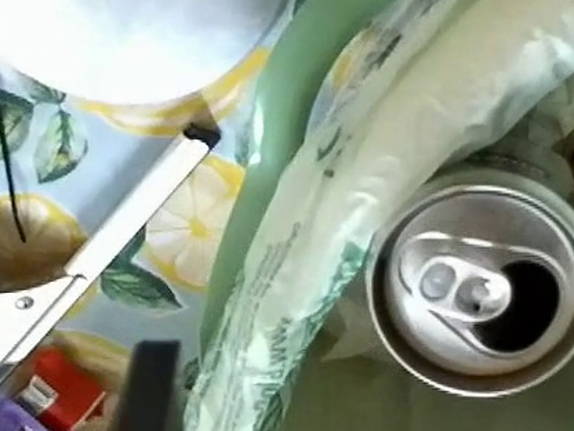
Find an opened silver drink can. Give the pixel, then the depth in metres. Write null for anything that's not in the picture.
column 485, row 285, 0.24 meters
